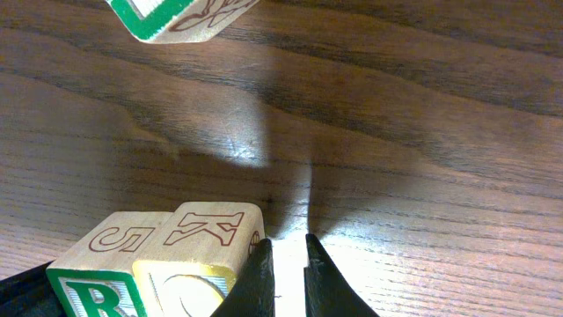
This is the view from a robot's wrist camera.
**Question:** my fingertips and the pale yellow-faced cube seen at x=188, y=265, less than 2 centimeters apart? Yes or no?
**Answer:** No.

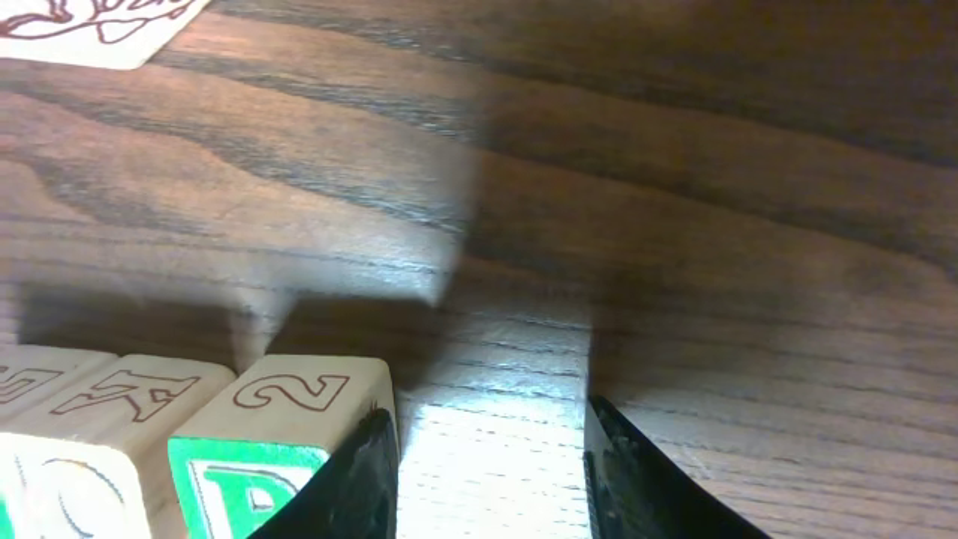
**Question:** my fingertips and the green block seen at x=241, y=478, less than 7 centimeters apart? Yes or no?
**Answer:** Yes.

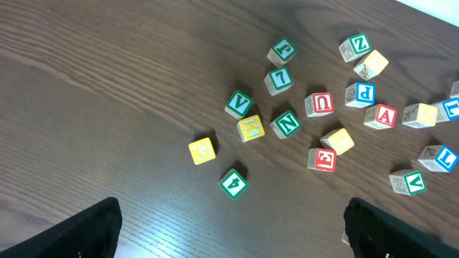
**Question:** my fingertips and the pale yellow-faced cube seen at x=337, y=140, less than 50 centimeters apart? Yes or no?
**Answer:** Yes.

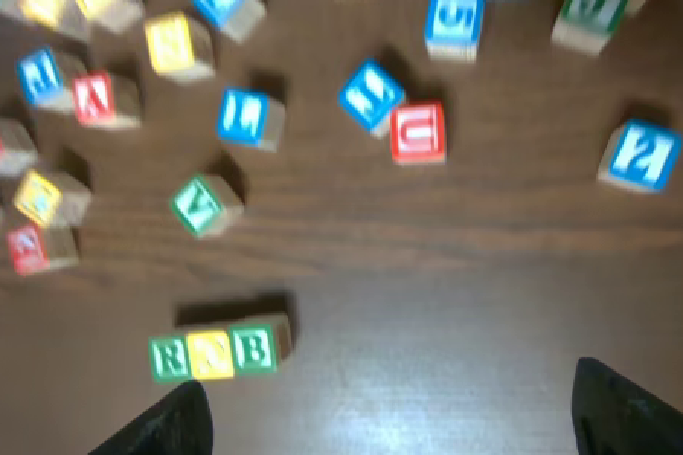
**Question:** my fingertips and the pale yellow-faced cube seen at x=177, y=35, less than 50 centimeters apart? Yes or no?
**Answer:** Yes.

